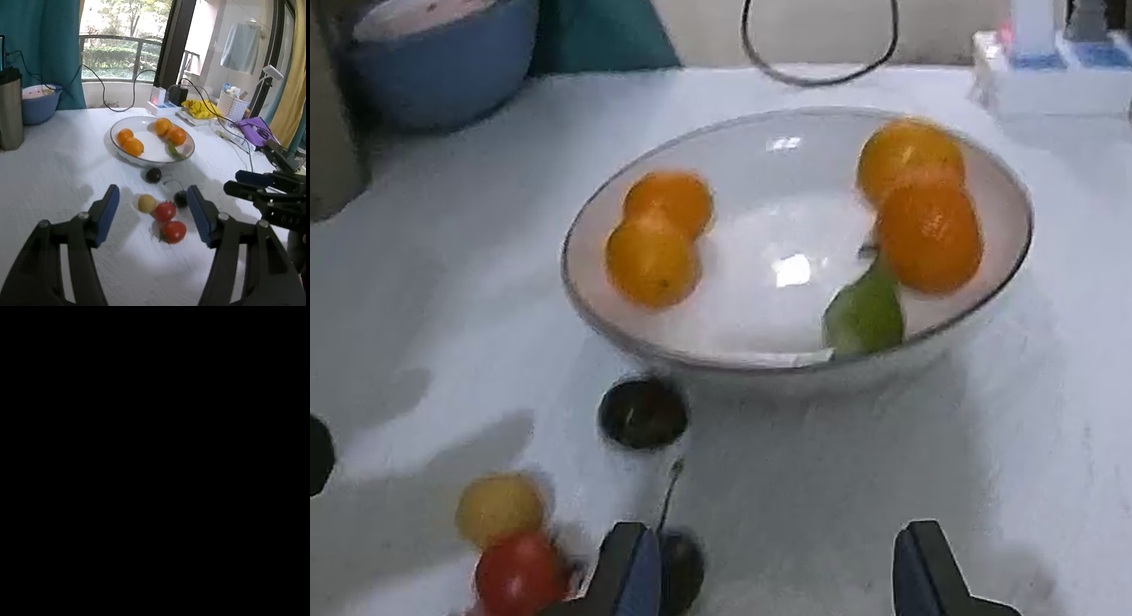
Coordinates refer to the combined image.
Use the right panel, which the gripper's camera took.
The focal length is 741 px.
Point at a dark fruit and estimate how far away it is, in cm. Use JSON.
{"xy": [645, 410], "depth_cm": 22.8}
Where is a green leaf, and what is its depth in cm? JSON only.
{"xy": [864, 310], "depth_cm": 24.9}
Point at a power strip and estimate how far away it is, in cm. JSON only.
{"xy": [1062, 67], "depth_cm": 36.1}
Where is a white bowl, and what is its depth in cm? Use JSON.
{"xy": [1009, 194], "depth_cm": 27.4}
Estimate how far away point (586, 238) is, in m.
0.29
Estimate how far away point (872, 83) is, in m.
0.43
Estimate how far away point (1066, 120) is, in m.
0.37
